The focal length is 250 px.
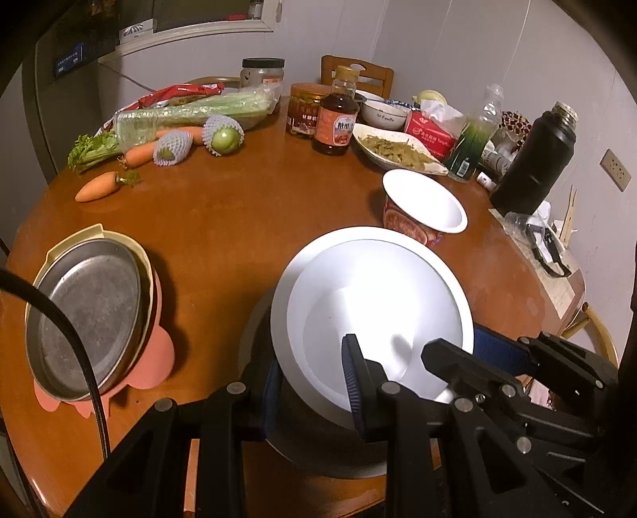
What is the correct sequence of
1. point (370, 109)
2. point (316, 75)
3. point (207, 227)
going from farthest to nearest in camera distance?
point (316, 75) → point (370, 109) → point (207, 227)

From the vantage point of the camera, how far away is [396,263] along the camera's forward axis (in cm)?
14.1

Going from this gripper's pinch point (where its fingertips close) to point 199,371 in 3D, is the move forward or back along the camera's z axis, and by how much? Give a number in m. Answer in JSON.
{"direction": "forward", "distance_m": 0.026}

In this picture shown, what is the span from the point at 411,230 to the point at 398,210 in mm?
26

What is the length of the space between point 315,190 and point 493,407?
0.29 meters

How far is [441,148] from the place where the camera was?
423 millimetres

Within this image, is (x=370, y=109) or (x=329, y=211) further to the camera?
(x=370, y=109)

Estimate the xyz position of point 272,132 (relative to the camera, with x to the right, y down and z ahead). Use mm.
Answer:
(-83, -273, 393)

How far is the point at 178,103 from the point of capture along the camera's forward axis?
1.038 feet

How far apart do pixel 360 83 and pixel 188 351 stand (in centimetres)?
138.6

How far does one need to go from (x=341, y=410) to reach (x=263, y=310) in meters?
0.08

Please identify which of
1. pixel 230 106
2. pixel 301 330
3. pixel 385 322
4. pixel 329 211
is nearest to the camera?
pixel 301 330

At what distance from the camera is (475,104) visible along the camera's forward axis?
29.2cm

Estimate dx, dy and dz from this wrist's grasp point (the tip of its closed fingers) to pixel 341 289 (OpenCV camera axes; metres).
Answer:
(0.015, -0.028, 0.014)

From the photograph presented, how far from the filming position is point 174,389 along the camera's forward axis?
14.4 cm

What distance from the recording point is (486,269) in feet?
0.92

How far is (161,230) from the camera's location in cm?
22.3

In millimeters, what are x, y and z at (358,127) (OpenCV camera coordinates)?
(80, -288, 398)

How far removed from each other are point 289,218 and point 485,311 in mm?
253

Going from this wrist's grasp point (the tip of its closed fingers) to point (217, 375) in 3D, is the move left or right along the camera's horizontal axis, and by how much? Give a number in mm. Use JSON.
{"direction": "left", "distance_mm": 72}

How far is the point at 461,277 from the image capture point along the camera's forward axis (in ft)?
0.85

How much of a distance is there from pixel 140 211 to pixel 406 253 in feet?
0.96

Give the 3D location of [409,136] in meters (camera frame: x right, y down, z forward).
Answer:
(0.194, -0.295, 0.421)

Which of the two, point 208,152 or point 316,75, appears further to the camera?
point 316,75

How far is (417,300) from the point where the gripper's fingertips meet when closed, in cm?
6.8

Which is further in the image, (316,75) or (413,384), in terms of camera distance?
(316,75)

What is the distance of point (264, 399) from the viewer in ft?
0.24
